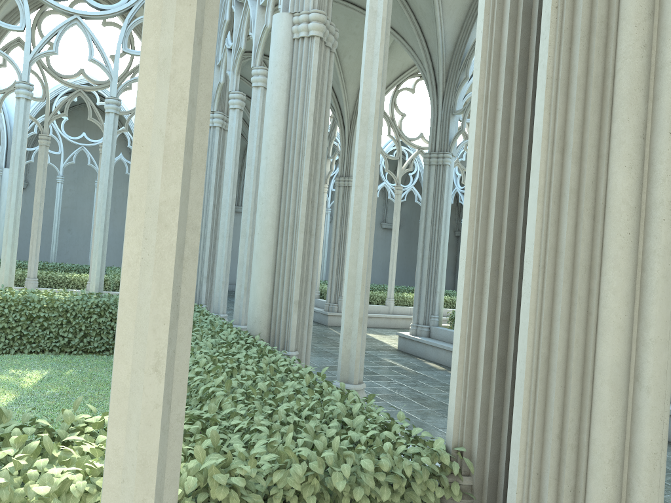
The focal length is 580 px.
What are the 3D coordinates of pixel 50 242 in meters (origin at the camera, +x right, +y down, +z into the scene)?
(-12.06, -0.37, 24.62)

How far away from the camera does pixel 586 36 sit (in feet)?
6.98

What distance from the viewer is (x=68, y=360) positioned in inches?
307

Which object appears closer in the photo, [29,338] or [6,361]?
[6,361]

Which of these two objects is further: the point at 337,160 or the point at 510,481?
the point at 337,160

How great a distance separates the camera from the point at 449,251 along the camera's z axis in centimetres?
3248

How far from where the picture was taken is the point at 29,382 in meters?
6.48

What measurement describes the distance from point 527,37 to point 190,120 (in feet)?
5.33

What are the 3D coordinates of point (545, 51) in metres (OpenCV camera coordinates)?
(0.78, -0.75, 2.17)

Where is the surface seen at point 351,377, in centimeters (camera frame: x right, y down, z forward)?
(12, 91, 421)

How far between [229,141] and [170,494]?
735 centimetres

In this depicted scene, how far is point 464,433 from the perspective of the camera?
2.48 meters

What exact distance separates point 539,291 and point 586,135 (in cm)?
59

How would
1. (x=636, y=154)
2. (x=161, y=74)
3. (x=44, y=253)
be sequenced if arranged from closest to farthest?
1. (x=161, y=74)
2. (x=636, y=154)
3. (x=44, y=253)

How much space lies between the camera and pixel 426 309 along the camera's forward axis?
11652 mm

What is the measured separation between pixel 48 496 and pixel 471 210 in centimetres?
191

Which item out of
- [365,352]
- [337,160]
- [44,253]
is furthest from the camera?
[337,160]

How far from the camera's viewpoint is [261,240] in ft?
18.5

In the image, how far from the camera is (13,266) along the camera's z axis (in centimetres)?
892

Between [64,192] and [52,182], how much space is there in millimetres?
623

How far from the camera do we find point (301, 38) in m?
5.63

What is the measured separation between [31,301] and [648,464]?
26.4ft
